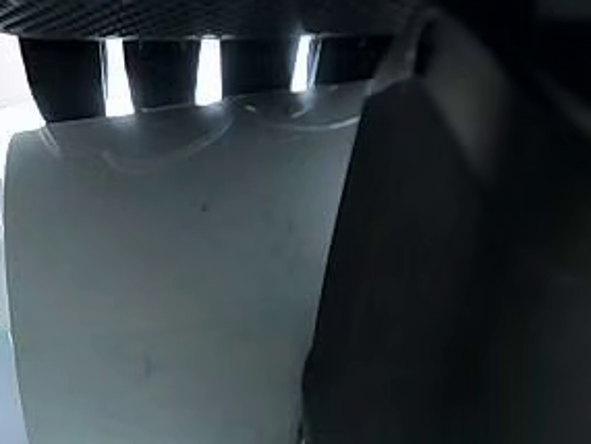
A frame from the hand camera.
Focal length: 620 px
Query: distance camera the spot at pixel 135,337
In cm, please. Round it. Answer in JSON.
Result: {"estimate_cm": 8}
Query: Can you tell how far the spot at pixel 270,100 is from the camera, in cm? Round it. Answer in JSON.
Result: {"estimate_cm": 10}
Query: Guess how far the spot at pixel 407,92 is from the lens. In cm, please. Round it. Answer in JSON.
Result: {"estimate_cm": 5}
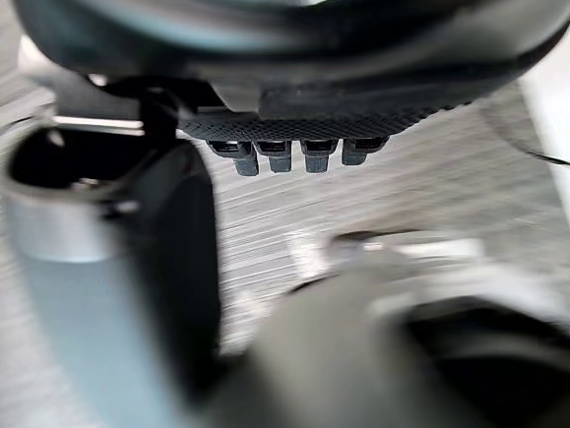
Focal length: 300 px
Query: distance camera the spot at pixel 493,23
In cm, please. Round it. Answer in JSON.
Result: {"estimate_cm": 4}
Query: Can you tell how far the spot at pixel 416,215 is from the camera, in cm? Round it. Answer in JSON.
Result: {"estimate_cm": 58}
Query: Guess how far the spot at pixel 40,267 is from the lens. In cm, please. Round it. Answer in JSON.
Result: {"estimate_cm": 5}
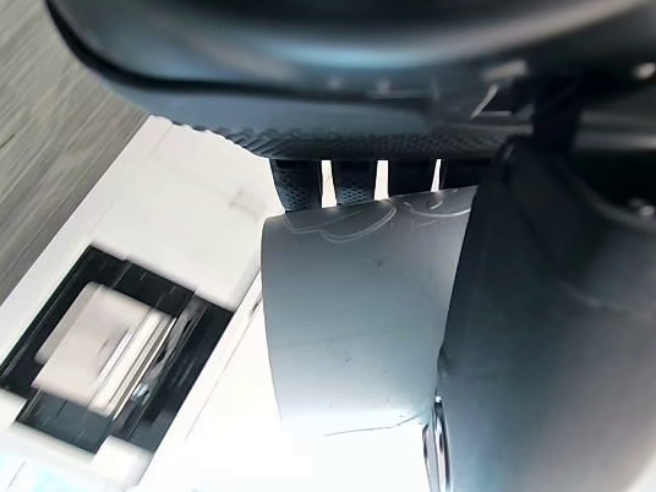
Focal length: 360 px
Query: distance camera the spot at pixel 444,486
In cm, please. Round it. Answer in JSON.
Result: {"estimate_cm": 8}
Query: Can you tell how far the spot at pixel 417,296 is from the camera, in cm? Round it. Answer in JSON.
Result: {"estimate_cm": 9}
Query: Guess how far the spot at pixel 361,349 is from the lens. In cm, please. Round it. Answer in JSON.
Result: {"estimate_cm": 9}
